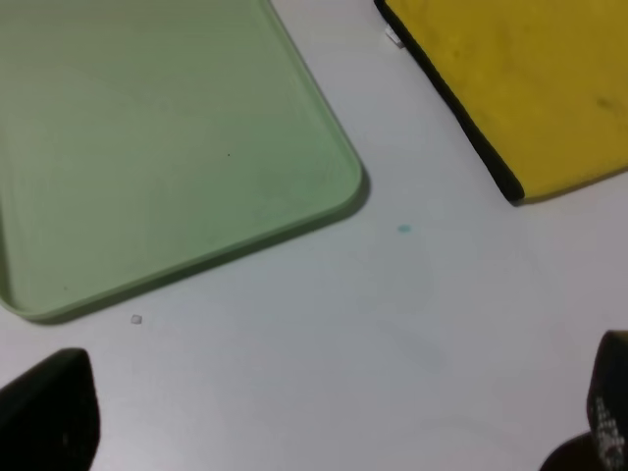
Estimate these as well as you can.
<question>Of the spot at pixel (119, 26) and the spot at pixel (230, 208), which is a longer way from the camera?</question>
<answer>spot at pixel (119, 26)</answer>
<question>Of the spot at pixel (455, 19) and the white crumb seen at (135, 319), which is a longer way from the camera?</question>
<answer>spot at pixel (455, 19)</answer>
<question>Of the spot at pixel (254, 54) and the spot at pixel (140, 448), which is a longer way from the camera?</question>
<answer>spot at pixel (254, 54)</answer>
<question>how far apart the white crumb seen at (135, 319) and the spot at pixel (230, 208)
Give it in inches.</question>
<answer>3.9</answer>
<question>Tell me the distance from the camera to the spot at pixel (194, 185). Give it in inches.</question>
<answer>17.4</answer>
